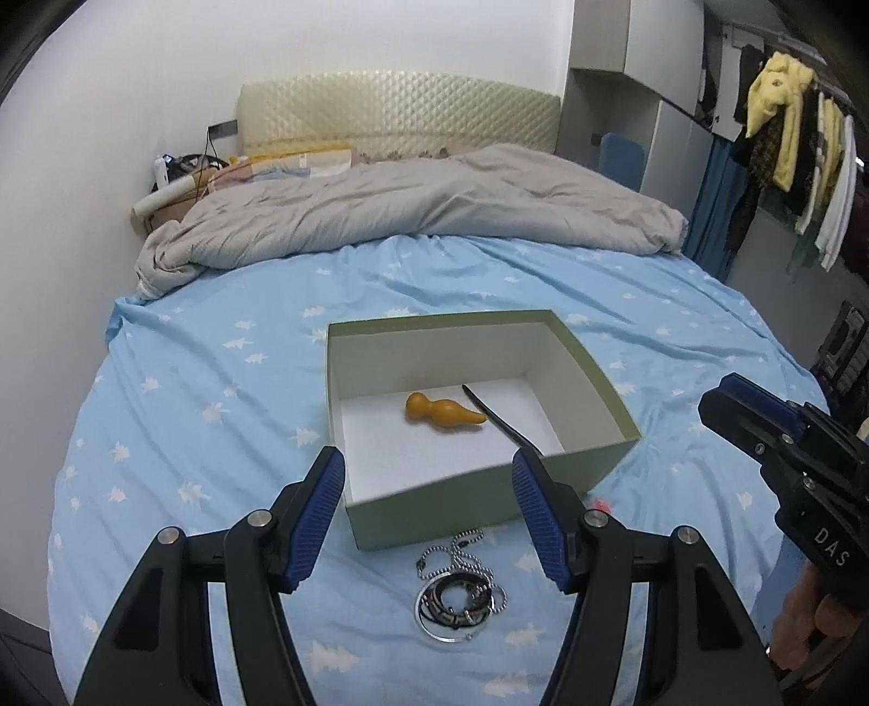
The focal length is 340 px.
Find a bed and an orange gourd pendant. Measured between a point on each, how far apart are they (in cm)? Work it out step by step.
Bed: pixel (216, 380), depth ~ 37.9 cm
Orange gourd pendant: pixel (443, 414), depth ~ 35.3 cm
Difference across the image ~ 29.5 cm
Depth difference = 37.9 - 35.3 = 2.6 cm
Straight-line distance = sqrt(difference across the image**2 + depth difference**2) = sqrt(29.5**2 + 2.6**2) = 29.6 cm
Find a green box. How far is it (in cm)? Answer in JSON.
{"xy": [489, 505], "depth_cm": 24.2}
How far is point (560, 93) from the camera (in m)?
1.400
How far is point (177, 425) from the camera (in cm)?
32.3
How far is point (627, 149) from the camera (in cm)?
129.0
